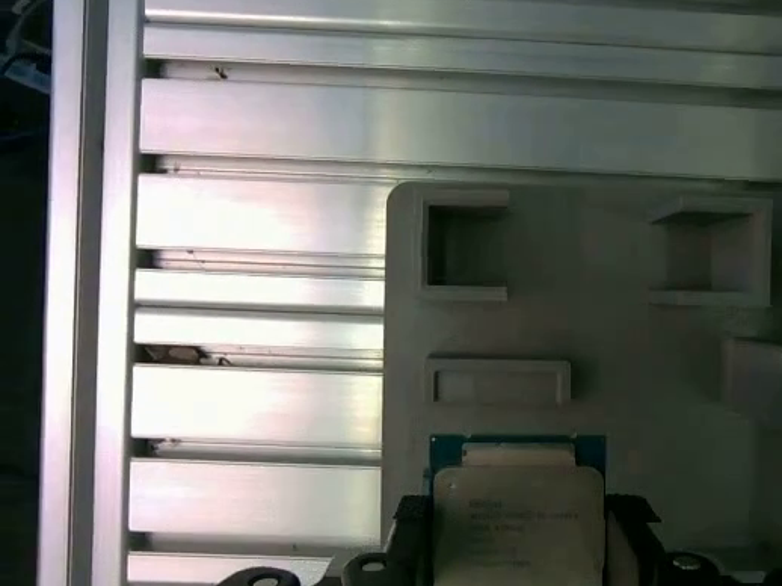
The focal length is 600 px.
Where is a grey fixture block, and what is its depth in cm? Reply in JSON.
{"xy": [716, 239], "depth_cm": 24.2}
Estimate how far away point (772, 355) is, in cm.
21.3
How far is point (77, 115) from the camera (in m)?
0.246
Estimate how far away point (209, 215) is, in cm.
24.9
